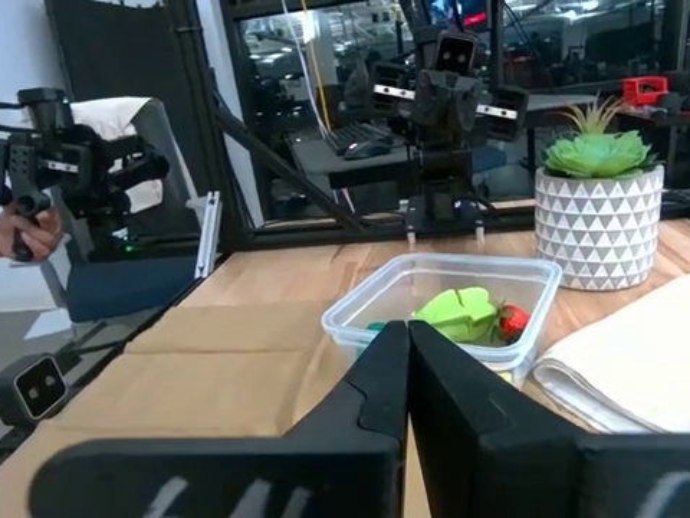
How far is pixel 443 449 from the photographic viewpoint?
7.2 cm

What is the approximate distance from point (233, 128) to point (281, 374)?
17.87 inches

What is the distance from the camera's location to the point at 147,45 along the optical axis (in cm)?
317.4

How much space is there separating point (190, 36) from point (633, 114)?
2.48 m

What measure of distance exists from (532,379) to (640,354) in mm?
86

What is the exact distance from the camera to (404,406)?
6.7 cm

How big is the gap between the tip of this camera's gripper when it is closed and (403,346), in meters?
0.02

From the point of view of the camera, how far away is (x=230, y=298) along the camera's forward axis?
63.0cm

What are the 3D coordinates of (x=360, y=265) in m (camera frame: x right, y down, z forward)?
(0.023, 0.010, 0.682)

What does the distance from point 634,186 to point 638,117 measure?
7.675 feet

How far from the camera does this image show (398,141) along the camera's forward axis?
4.095 ft

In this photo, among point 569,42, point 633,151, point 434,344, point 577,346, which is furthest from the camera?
point 569,42

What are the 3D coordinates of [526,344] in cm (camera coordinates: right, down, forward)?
(12.2, 5.7, 30.6)

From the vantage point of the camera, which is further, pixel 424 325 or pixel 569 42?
pixel 569 42

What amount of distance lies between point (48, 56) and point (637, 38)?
13.243ft

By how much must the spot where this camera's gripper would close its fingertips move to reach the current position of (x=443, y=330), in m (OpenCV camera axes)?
(0.074, 0.046, 0.311)

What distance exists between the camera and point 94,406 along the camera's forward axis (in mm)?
431

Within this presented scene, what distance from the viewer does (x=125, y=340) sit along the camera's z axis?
1.798 feet

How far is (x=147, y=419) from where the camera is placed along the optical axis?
401 mm

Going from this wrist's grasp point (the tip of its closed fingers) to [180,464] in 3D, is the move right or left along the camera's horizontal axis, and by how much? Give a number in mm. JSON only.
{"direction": "left", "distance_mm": 28}

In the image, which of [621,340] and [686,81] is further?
[686,81]

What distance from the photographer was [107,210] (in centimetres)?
85.3

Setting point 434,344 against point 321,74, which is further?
point 321,74

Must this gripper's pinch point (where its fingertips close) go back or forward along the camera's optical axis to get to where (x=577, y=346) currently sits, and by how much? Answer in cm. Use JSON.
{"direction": "forward", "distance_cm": 26.3}

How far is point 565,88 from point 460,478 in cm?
408.2

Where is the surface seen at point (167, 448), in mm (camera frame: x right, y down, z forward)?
(-13, 14, 36)

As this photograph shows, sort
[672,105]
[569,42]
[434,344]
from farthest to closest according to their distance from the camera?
[569,42] → [672,105] → [434,344]
